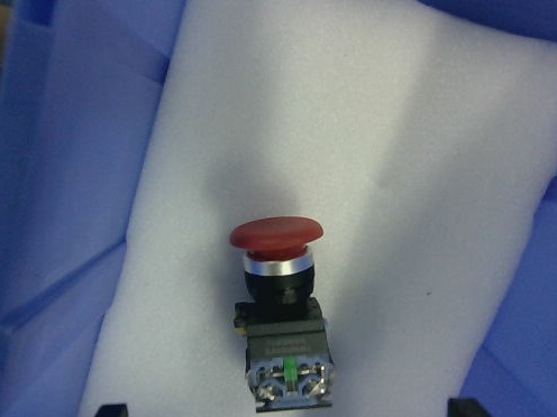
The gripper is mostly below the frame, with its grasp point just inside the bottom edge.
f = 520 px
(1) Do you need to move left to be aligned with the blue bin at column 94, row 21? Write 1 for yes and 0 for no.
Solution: 1
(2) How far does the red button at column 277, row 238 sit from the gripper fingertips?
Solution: 0.067 m
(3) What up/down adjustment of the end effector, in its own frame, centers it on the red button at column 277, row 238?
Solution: up: 0.047 m
